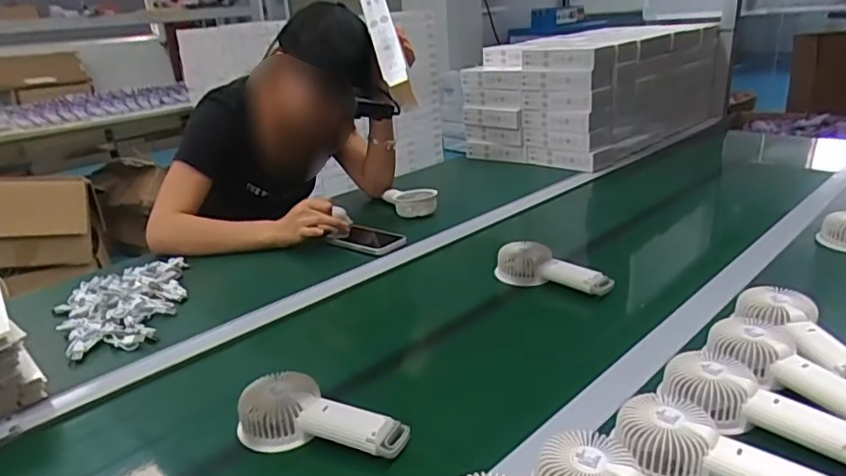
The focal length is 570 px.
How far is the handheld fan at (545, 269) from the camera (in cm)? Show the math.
Edge pixels: (494, 269), (614, 282)
Actual size ≈ 17.9 cm
Apparent size = √((614 − 494)² + (282 − 269)²) = 121 px
Distance = focal length × actual size ÷ apparent size = 570 × 17.9 ÷ 121 = 84.3 cm
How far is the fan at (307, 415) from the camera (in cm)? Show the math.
Edge pixels: (237, 418), (409, 426)
Actual size ≈ 16.7 cm
Apparent size = √((409 − 237)² + (426 − 418)²) = 172 px
Distance = focal length × actual size ÷ apparent size = 570 × 16.7 ÷ 172 = 55.3 cm
